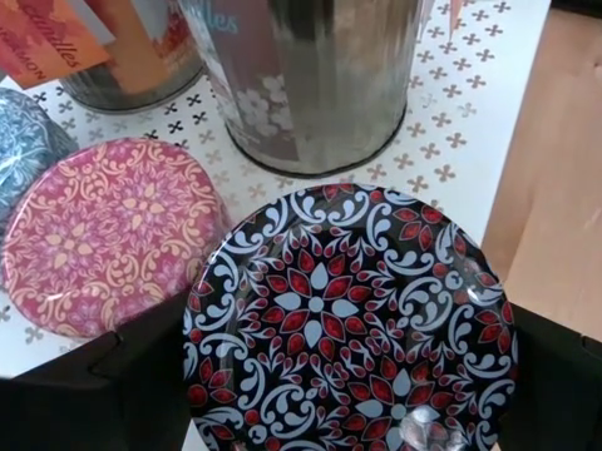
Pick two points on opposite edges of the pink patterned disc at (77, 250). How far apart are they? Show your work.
Real span: about 6.2 cm
Endpoints: (6, 290), (209, 177)
Span in the image = sqrt((209 - 6)^2 + (290 - 177)^2) = 232 px
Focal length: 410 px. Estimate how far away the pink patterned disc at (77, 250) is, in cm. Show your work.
Depth = focal length * real span / span in the image = 410 * 6.2 / 232 = 11.0 cm
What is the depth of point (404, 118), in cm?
16.7
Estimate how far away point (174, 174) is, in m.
0.117
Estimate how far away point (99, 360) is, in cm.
6.4
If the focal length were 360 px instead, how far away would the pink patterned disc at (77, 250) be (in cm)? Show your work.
Depth = focal length * real span / span in the image = 360 * 6.2 / 232 = 9.6 cm
